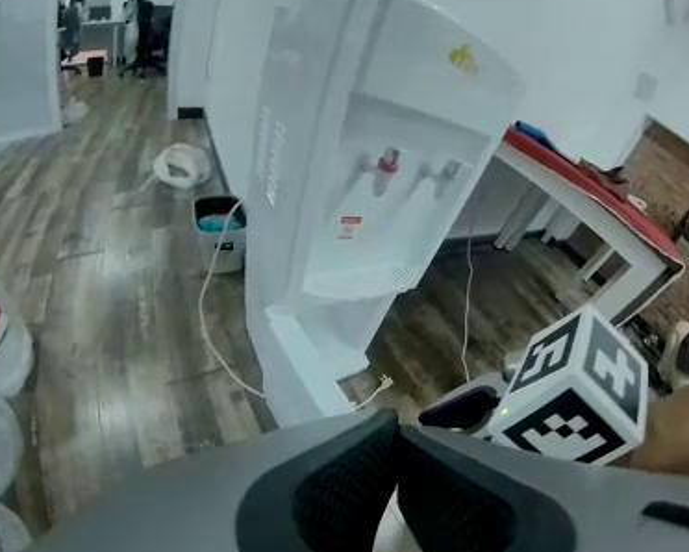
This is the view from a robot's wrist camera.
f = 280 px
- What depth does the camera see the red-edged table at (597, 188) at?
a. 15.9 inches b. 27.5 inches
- a
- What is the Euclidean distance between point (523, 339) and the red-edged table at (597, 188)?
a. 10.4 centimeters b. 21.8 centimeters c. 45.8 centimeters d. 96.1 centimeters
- d
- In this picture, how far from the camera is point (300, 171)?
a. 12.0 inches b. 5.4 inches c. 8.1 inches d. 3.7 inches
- a
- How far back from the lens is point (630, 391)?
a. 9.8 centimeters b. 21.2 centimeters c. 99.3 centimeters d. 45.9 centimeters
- a
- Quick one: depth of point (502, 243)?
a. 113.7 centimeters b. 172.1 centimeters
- b
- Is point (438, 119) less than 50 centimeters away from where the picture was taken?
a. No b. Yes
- b
